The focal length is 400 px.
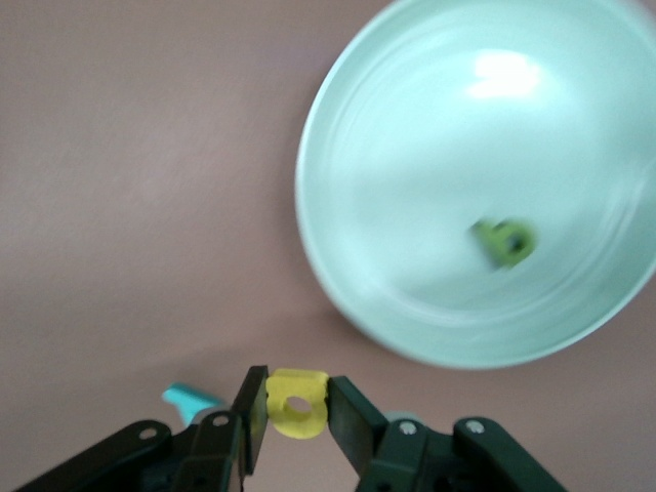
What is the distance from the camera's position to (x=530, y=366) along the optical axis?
24.8 centimetres

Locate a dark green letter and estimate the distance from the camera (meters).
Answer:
(504, 243), 0.222 meters

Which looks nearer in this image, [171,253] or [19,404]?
[171,253]

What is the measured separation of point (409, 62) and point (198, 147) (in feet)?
0.399

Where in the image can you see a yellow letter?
[298, 403]

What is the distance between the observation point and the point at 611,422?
257 millimetres

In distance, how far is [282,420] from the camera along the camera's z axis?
0.149 m

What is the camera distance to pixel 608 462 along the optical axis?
0.263 metres

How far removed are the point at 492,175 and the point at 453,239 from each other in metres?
0.041

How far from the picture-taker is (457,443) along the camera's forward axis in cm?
10.4

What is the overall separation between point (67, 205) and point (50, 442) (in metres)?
0.160

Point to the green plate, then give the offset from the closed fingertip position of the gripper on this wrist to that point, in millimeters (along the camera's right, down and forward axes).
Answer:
(410, 154), offset (54, -111, 52)

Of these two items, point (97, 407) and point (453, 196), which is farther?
point (97, 407)

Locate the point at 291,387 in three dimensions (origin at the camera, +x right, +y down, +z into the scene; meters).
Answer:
(-0.014, 0.052, 0.146)

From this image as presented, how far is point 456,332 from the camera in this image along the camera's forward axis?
0.753 ft

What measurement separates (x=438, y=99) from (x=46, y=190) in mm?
225

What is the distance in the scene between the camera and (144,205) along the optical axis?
22.7 centimetres

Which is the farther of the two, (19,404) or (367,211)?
(19,404)

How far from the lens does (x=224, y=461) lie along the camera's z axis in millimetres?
93

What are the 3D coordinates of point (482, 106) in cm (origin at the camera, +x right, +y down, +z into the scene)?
(8.1, -7.6, 21.1)
